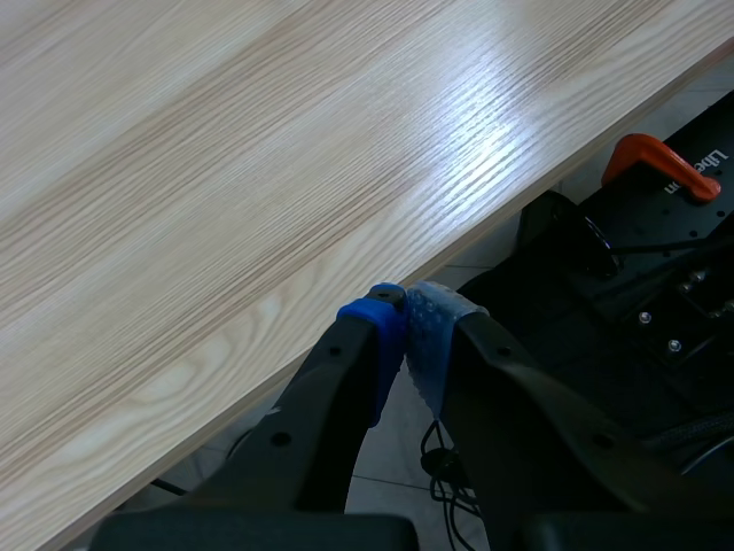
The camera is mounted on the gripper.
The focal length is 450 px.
Is the distance from the camera to pixel column 273, row 357 smaller than the distance from the camera to pixel column 148, row 263? Answer: Yes
What is the depth value of the table located at column 231, row 172? Answer: 25.6cm
Between pixel column 217, row 144 and the table located at column 231, row 172, how far is it? Answer: 2.6cm
